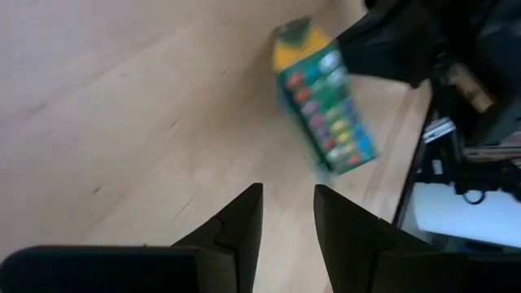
Centering the tool tip on the box near <321, 102> calls for a sideways translation of 0.017 m right.
The up/down offset of the box near <321, 102> from the tool axis, in the gripper's frame, is 0.034 m up.
The along-axis distance from the fingertips to the box near <321, 102> works out to 0.027 m.
